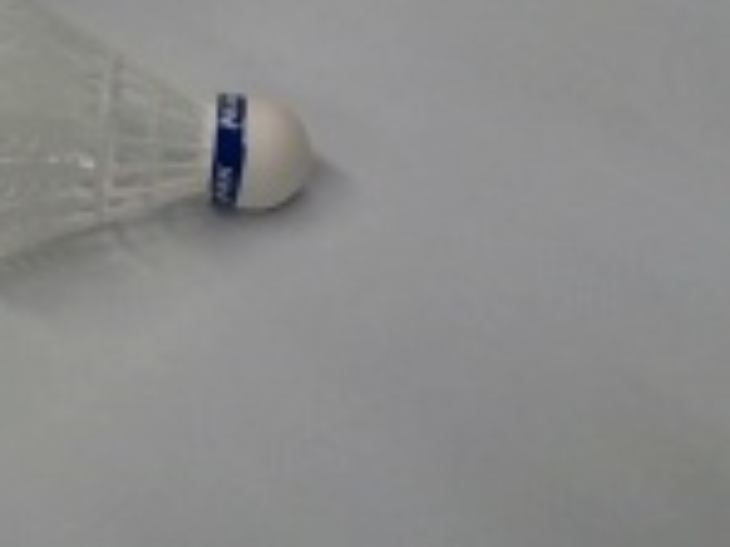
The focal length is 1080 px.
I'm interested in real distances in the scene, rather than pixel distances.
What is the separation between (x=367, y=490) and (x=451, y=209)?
76mm

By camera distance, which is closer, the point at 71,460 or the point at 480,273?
the point at 71,460

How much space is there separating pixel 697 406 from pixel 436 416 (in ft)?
0.159

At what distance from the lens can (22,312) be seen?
0.764 ft

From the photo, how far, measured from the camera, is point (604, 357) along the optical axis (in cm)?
21.2

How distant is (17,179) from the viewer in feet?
0.722

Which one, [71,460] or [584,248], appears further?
[584,248]

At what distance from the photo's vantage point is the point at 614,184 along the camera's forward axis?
0.248 metres

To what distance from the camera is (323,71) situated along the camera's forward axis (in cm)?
28.9

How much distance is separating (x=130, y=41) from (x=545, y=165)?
0.128 m

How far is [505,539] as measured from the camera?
0.607 ft

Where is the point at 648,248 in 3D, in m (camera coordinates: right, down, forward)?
(0.060, -0.005, 0.232)

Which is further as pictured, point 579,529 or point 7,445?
point 7,445

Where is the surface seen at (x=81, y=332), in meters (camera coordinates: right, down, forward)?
(-0.061, 0.013, 0.228)

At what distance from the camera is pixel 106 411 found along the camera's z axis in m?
0.212

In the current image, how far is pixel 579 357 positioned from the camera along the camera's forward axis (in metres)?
0.212

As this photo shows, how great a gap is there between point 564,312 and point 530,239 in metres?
0.023

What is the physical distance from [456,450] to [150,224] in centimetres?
9.5

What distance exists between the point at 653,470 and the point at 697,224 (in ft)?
0.217

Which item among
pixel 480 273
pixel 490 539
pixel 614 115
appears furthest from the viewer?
pixel 614 115

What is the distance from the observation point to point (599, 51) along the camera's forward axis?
0.287m

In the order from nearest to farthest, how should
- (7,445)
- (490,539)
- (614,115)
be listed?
(490,539) → (7,445) → (614,115)

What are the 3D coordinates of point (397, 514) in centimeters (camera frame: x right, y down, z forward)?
(0.6, 4.3, 19.0)
